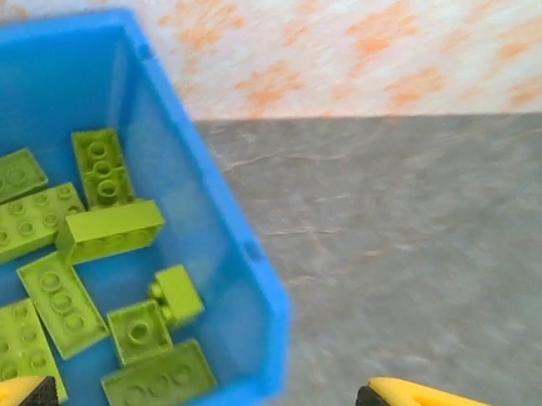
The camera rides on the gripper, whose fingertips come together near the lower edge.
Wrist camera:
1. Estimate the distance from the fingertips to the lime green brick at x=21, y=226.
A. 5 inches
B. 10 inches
B. 10 inches
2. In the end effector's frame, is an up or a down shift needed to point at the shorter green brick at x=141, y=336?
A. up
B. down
B. down
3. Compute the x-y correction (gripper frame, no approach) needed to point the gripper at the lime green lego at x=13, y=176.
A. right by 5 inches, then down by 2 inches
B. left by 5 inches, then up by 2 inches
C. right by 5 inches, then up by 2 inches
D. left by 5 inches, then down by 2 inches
D. left by 5 inches, then down by 2 inches
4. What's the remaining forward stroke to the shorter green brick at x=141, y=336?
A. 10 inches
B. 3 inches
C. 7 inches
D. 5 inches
C. 7 inches
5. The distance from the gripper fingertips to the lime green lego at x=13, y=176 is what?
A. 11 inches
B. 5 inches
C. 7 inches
A. 11 inches
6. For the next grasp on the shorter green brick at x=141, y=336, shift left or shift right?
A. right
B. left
B. left
